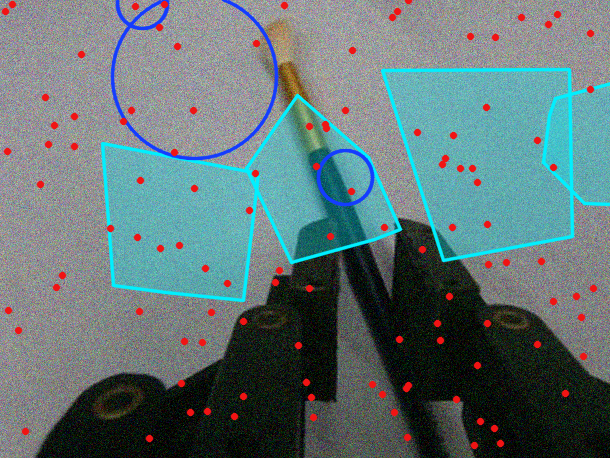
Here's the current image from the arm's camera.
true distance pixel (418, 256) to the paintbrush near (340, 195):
0.044 m.
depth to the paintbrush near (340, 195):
0.117 m.
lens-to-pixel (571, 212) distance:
0.115 m.
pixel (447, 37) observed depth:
0.146 m.
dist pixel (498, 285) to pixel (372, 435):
0.051 m.
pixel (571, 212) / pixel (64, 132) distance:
0.157 m.
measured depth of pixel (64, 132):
0.136 m.
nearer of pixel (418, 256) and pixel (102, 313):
Pixel (418, 256).
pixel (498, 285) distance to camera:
0.108 m.
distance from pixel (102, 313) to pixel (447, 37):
0.143 m.
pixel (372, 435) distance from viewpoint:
0.095 m.
